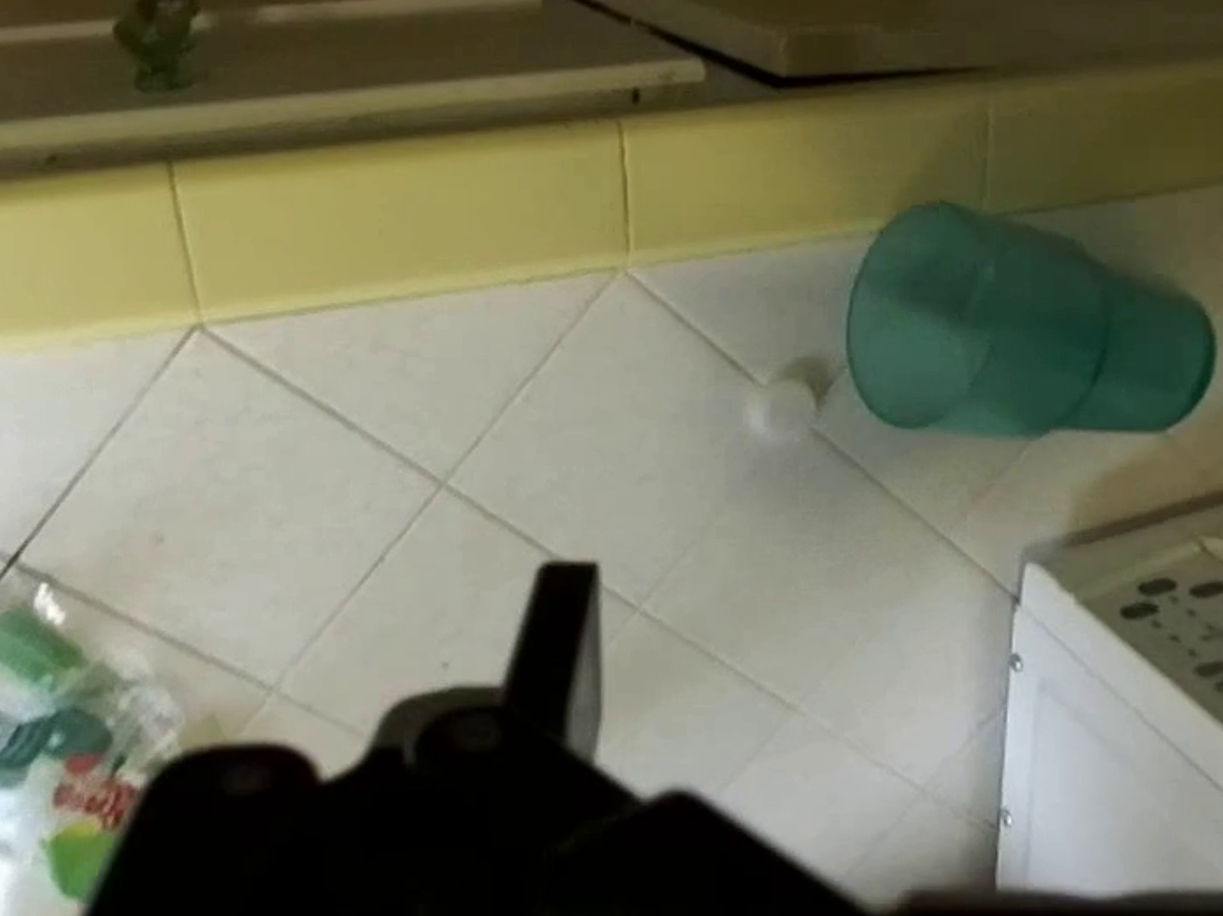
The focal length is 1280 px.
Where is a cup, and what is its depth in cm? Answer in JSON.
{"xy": [1029, 330], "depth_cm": 47.1}
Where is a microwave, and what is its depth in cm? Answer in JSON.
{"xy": [1160, 820], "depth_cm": 55.0}
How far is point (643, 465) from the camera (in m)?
0.53
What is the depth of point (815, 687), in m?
0.62
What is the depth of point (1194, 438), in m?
0.64
